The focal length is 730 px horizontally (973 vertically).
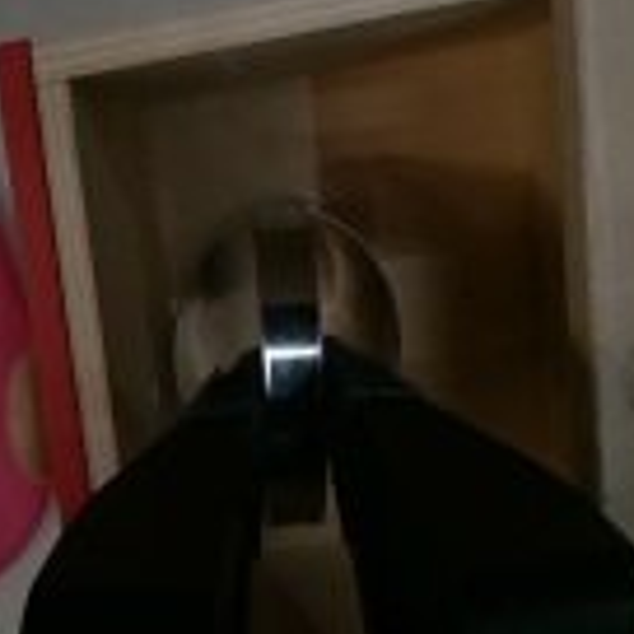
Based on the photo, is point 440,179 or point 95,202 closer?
point 95,202

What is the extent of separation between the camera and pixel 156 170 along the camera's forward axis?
0.19 meters

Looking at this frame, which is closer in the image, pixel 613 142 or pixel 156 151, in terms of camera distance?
pixel 613 142

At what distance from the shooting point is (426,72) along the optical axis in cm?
19.6

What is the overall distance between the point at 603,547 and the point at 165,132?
0.14 metres

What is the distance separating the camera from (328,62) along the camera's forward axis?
0.17 meters

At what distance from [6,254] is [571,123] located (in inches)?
5.76

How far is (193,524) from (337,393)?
0.04 metres

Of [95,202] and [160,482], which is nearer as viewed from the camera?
[160,482]

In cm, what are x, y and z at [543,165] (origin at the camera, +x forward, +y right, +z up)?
(20.2, 6.1, 3.1)

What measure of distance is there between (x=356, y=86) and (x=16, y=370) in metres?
0.10

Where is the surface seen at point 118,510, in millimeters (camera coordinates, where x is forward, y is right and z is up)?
(85, -23, -17)

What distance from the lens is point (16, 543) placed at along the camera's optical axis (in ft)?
0.66

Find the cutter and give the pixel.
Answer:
[277,286]

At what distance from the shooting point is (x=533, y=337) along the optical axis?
0.21 metres

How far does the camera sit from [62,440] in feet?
0.40

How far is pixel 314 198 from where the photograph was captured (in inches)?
7.78

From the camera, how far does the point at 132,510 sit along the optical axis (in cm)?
8.5
